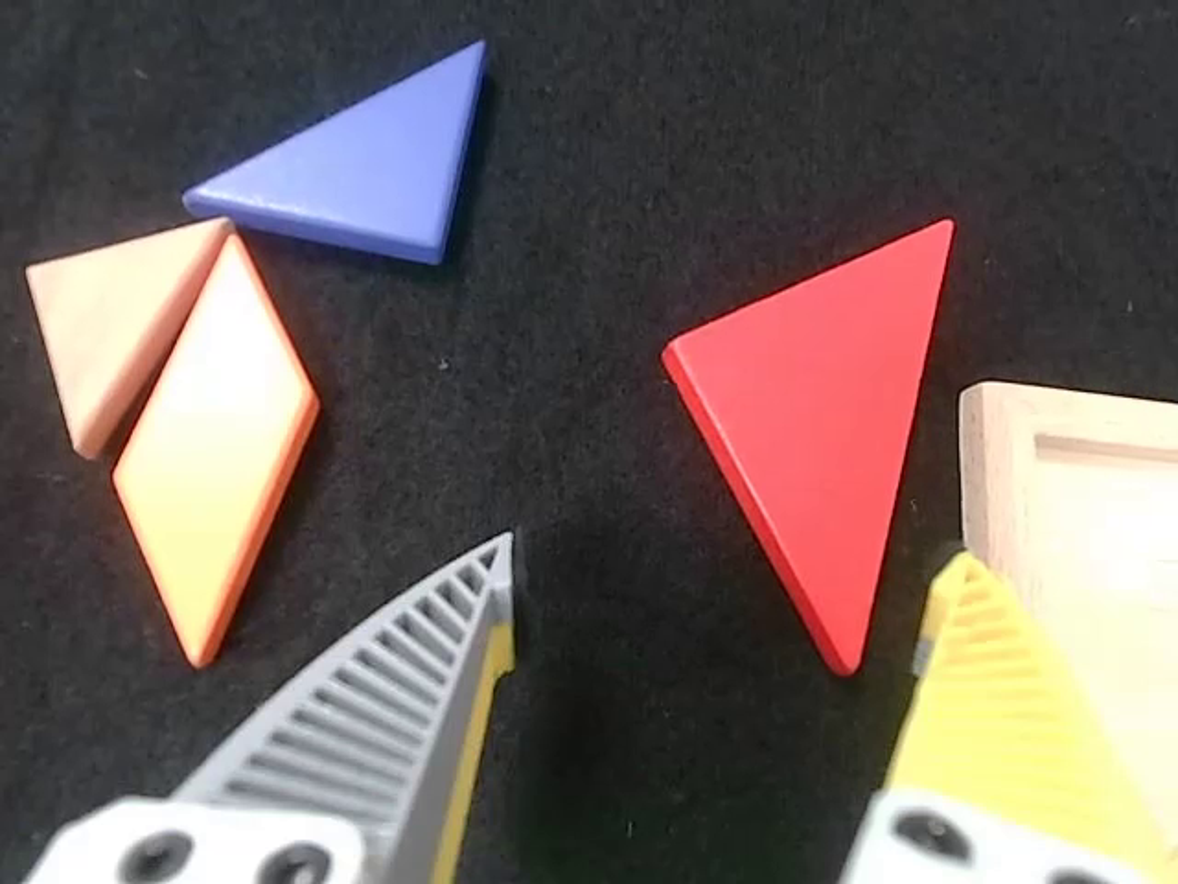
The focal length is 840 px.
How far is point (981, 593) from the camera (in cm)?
12.0
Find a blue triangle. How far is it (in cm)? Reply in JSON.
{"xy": [359, 166], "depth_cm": 16.3}
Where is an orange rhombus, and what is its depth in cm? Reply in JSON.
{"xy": [212, 442], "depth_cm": 14.4}
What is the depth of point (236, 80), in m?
0.173
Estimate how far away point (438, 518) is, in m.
0.152
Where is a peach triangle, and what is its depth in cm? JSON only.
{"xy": [103, 321], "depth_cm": 14.7}
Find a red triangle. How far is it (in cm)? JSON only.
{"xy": [829, 404], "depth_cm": 15.5}
